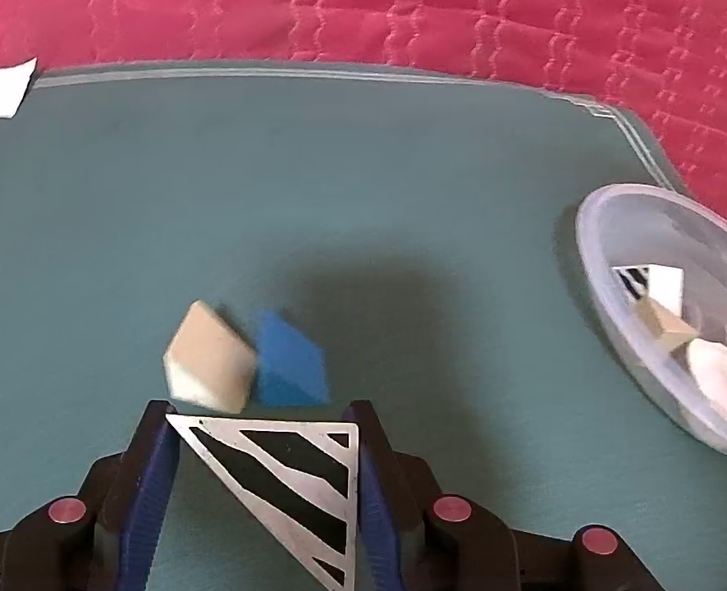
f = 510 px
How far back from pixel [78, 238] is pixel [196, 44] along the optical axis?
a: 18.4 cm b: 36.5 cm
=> a
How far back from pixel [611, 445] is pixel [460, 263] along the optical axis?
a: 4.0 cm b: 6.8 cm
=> b
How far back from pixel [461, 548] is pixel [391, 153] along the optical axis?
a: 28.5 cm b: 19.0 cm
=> a
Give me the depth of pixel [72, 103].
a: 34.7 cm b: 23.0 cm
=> a
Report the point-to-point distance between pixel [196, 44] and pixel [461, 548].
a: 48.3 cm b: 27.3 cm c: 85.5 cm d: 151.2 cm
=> a
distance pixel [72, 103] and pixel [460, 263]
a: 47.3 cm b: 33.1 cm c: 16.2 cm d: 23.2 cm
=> b
